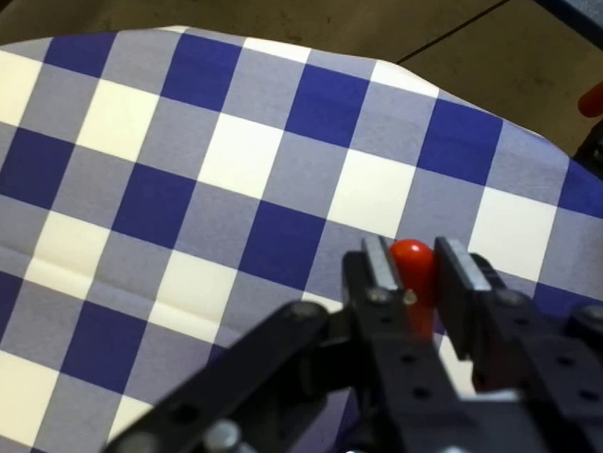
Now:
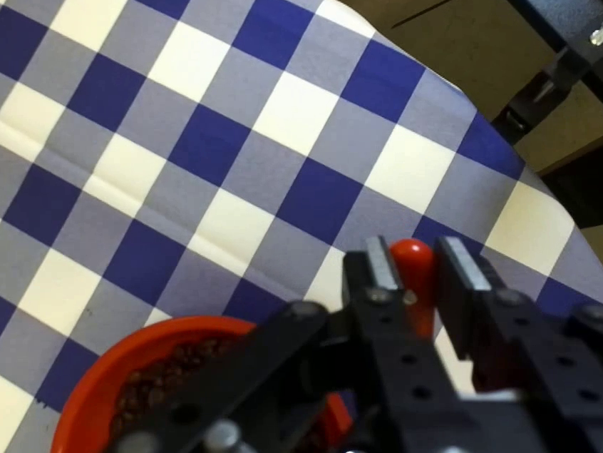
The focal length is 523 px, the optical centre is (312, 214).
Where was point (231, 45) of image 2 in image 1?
[284, 130]
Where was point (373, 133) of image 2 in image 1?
[462, 201]
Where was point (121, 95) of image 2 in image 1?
[172, 206]
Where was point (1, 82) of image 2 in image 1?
[31, 214]
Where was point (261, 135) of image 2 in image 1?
[339, 224]
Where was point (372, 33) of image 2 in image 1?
[437, 92]
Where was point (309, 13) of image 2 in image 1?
[364, 82]
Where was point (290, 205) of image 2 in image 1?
hidden
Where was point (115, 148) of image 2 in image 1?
[175, 266]
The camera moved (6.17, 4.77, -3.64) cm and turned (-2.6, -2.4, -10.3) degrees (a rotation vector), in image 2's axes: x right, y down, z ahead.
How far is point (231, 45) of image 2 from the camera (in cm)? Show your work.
Same point in image 1: (284, 130)
Lens distortion: small
With the camera's turn undone = (284, 130) rotated by (2.6, 2.4, 10.3) degrees = (323, 104)
Disparity in x = 323 - 231 = 92 px
Pixels from centre = 323 - 312 = 11 px
Depth = (focal length * move right - pixels from centre * move ahead) / disparity = (523 * 6.17 - 11 * (-3.64)) / 92 = (3226.91 - (-40.04)) / 92 = 3266.95 / 92 = 35.5 cm
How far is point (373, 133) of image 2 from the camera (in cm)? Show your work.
Same point in image 1: (462, 201)
Lens distortion: small
With the camera's turn undone = (462, 201) rotated by (2.6, 2.4, 10.3) degrees = (488, 206)
Disparity in x = 488 - 373 = 115 px
Pixels from centre = 488 - 312 = 176 px
Depth = (focal length * move right - pixels from centre * move ahead) / disparity = (523 * 6.17 - 176 * (-3.64)) / 115 = (3226.91 - (-640.64)) / 115 = 3867.55 / 115 = 33.6 cm
